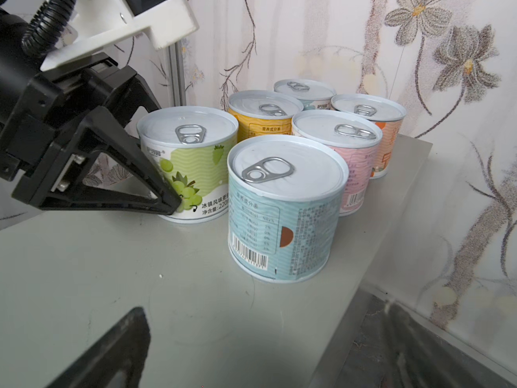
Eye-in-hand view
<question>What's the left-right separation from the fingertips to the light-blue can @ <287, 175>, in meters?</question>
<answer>Maybe 0.015 m to the right.</answer>
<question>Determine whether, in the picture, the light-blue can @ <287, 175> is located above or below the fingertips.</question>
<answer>In the picture, the light-blue can @ <287, 175> is above the fingertips.</answer>
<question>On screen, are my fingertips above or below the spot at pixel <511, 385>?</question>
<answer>The fingertips appear above the spot at pixel <511, 385> in the picture.</answer>
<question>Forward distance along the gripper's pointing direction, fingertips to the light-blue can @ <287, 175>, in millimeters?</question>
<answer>I'd say 78 mm.</answer>
